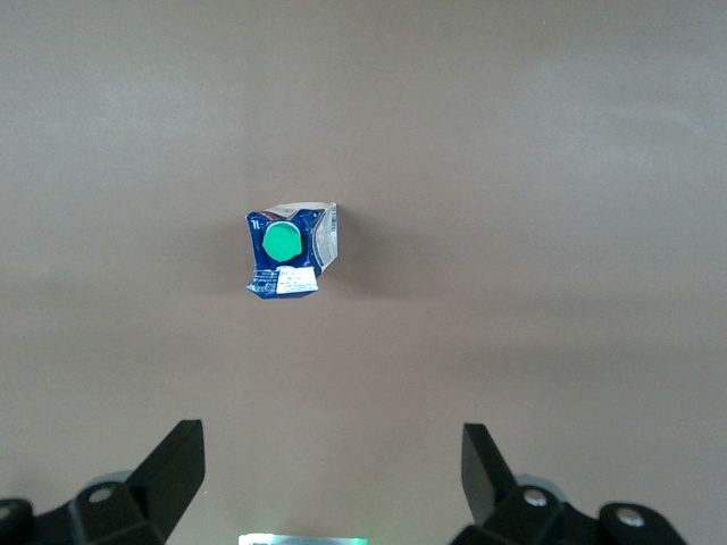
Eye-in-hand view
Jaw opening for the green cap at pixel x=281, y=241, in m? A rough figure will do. That'd be about 0.03 m.
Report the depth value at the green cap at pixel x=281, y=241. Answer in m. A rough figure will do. The green cap at pixel x=281, y=241 sits about 0.37 m away.
